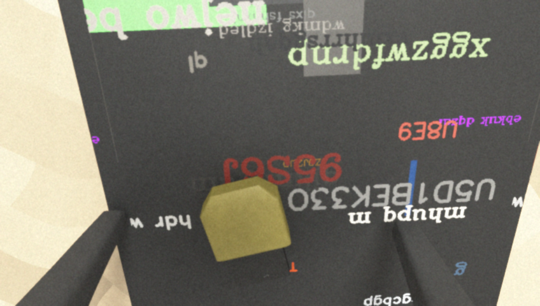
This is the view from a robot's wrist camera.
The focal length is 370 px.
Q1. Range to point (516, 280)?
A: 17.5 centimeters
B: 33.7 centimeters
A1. A

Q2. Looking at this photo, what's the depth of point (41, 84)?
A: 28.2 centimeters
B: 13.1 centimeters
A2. B

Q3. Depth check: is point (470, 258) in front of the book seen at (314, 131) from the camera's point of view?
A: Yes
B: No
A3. B

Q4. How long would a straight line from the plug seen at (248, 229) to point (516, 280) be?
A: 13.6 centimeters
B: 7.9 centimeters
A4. A

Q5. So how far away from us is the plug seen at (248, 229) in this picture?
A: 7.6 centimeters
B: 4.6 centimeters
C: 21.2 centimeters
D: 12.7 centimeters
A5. D

